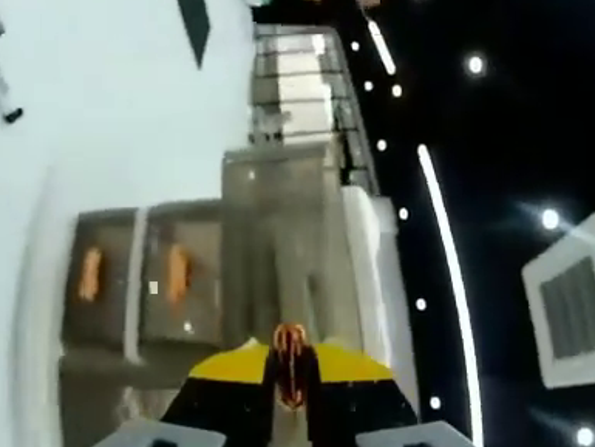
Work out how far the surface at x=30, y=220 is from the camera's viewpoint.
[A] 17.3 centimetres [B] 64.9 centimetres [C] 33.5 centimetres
A
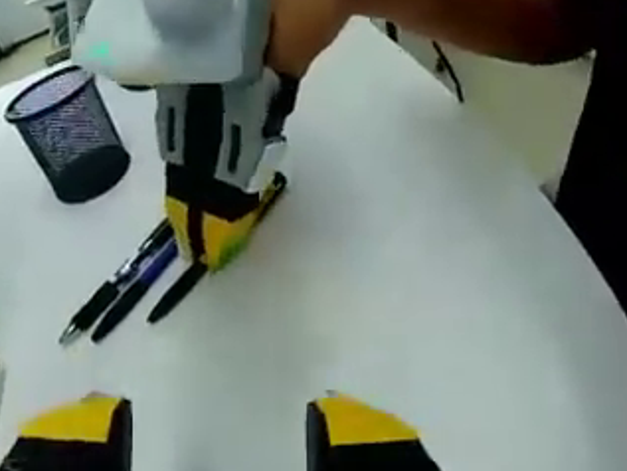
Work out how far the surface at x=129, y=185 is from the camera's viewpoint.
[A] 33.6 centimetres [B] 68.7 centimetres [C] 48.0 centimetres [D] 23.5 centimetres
A
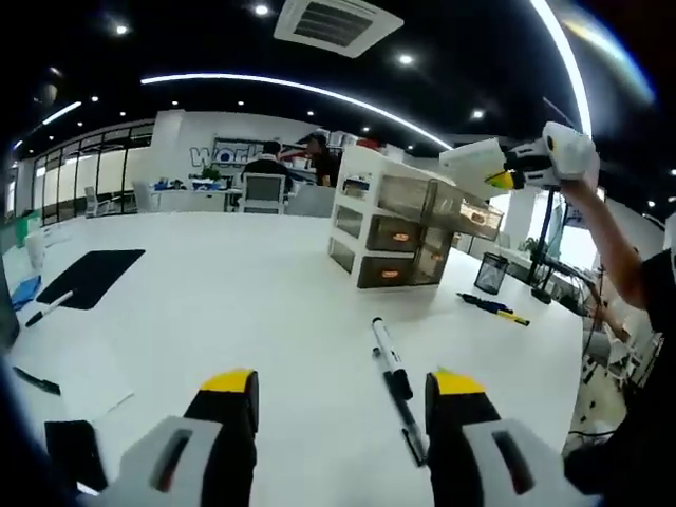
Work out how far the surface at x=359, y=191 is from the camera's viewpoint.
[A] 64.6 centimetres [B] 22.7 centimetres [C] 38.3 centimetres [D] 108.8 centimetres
C
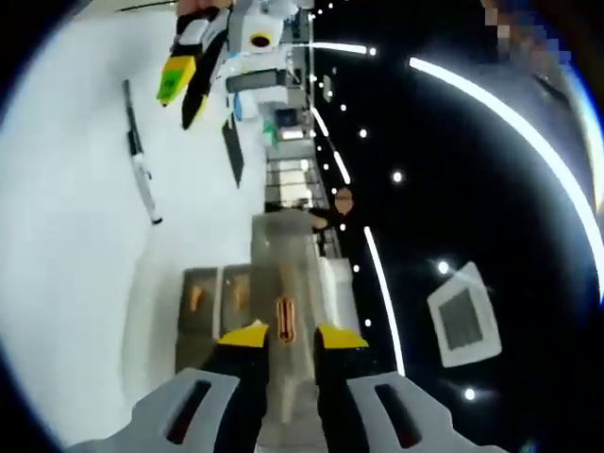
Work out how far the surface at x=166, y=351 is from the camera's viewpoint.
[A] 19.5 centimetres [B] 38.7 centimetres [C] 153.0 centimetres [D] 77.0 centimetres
A
